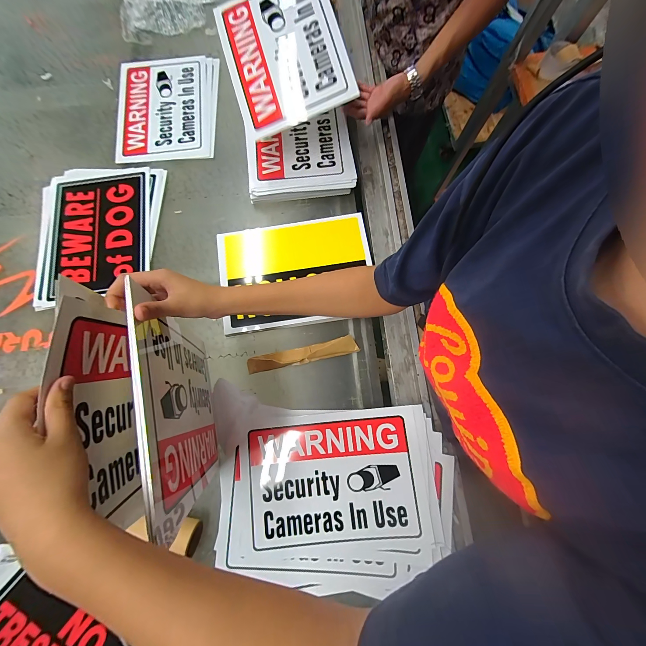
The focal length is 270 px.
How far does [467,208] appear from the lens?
0.257m

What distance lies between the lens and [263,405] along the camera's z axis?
58.4 cm

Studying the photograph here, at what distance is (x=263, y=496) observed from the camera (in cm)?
53.8

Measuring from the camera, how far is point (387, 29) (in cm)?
68.9

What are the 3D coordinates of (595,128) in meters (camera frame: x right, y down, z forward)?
(0.172, -0.123, 0.172)

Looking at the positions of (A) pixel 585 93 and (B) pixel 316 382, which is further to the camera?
(B) pixel 316 382

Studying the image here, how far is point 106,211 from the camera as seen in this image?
2.288 ft

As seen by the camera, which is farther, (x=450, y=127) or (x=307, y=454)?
(x=450, y=127)

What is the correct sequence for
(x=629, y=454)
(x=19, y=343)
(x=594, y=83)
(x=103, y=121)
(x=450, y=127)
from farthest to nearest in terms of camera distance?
(x=450, y=127), (x=103, y=121), (x=19, y=343), (x=594, y=83), (x=629, y=454)

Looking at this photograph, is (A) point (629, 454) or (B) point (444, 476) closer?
(A) point (629, 454)

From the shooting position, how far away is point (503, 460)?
0.209m

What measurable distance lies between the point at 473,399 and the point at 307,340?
0.417m

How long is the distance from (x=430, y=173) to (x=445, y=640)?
6.179ft

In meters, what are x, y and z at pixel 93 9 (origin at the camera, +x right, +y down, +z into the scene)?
(-0.737, -1.007, 0.880)

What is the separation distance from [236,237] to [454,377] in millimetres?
590

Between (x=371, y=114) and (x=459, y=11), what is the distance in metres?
0.235

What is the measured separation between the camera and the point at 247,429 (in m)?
0.567

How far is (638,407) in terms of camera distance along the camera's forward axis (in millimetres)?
137

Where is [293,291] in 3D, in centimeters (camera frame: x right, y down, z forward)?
(-4.4, -4.6, 40.5)

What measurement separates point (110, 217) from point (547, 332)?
898mm

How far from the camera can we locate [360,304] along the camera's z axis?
411mm

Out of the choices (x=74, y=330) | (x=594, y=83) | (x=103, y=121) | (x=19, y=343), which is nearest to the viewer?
(x=594, y=83)

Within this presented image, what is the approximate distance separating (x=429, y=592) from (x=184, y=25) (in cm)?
140.4
